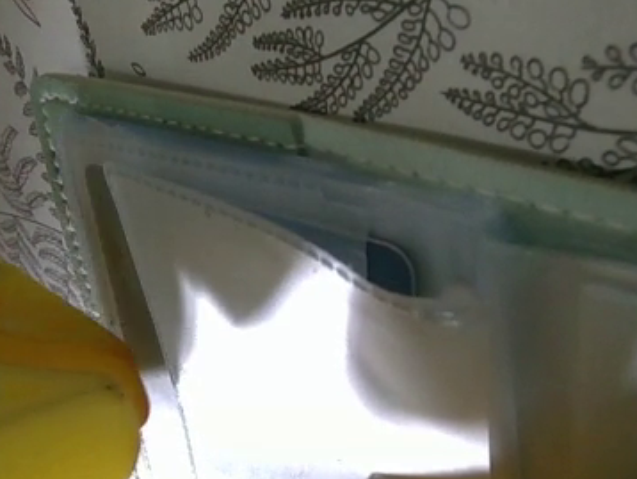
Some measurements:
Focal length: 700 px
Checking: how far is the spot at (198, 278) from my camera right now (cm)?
9.9 cm

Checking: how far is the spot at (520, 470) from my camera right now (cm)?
7.3 cm

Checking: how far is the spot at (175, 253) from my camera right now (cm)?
10.1 cm

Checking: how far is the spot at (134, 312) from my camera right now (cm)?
12.0 cm

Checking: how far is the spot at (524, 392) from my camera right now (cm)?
6.8 cm

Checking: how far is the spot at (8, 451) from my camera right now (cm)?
8.1 cm

